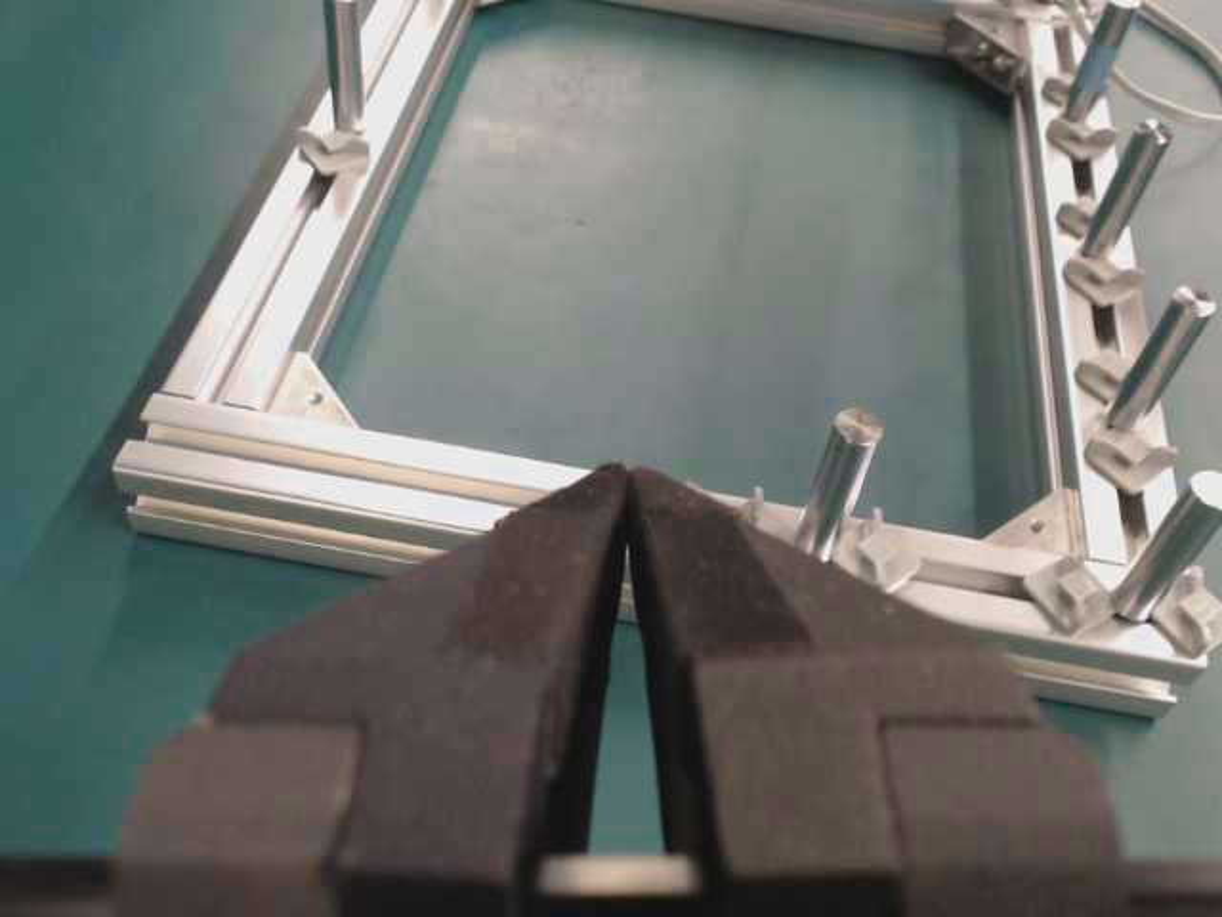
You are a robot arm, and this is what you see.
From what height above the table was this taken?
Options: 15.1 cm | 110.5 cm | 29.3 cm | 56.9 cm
29.3 cm
